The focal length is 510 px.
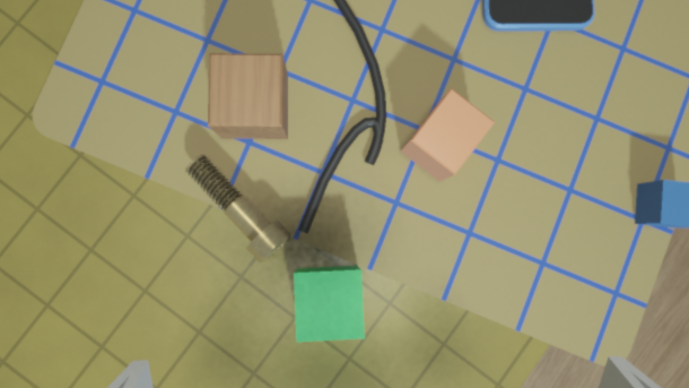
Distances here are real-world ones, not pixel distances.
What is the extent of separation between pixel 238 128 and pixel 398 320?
0.151m

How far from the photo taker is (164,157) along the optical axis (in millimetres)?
317

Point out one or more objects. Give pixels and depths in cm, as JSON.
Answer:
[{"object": "bolt", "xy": [238, 209], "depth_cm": 29.6}, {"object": "block", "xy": [447, 136], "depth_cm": 28.2}, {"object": "cube", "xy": [329, 303], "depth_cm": 27.9}]

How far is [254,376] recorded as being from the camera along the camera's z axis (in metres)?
0.311

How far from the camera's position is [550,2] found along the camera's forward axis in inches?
12.72

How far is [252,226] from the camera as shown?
29.5 cm

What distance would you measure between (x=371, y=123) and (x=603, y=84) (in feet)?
0.503

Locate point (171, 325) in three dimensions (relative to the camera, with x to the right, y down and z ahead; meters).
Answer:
(-0.106, 0.080, 0.311)

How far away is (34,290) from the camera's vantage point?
0.310 metres

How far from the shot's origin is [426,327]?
12.45 inches

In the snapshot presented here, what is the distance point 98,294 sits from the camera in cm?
31.1

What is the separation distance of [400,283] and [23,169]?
0.800 feet

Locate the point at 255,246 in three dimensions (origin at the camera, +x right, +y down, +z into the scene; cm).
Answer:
(-5.1, 3.0, 29.1)

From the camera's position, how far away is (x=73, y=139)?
31.6 centimetres

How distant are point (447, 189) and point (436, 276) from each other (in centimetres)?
5.5
